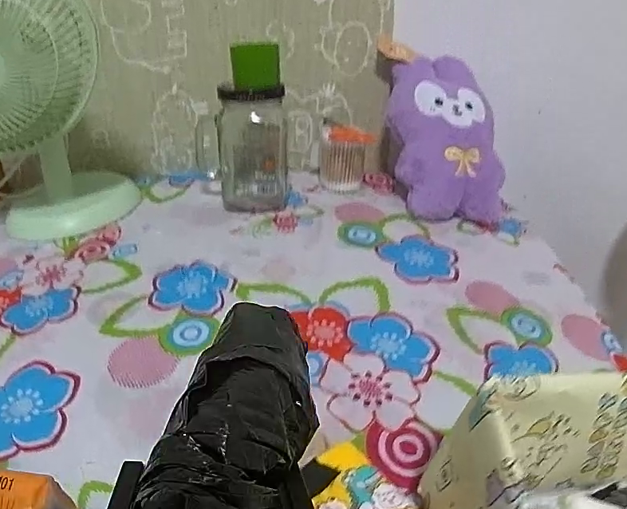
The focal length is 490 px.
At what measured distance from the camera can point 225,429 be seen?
86 mm

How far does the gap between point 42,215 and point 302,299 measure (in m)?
0.321

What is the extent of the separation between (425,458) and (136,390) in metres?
0.193

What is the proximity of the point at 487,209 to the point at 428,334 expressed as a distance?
242mm

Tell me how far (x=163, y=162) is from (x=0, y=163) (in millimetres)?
252

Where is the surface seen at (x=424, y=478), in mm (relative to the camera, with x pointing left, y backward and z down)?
(-63, -234, 112)

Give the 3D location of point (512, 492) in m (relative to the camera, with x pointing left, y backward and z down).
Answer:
(-0.073, -0.147, 0.077)

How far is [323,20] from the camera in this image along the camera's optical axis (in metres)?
0.581

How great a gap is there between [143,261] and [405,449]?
0.990ft

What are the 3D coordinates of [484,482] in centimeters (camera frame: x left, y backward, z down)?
(-6.9, -16.6, 8.2)

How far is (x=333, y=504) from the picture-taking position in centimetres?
21.6

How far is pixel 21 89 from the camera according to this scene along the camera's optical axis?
376 mm

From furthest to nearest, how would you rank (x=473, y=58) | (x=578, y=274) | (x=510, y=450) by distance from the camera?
(x=578, y=274) → (x=473, y=58) → (x=510, y=450)

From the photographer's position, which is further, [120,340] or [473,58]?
[473,58]

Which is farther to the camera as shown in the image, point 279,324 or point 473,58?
point 473,58

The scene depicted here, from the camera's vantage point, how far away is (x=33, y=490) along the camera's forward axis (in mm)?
98

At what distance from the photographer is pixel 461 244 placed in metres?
0.511

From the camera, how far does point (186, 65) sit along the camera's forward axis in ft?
1.948

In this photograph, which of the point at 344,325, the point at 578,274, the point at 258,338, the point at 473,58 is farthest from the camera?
the point at 578,274

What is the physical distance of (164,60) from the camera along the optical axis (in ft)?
1.921

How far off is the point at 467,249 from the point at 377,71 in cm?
26.8

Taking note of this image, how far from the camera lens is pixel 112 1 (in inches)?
21.14

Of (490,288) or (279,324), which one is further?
(490,288)
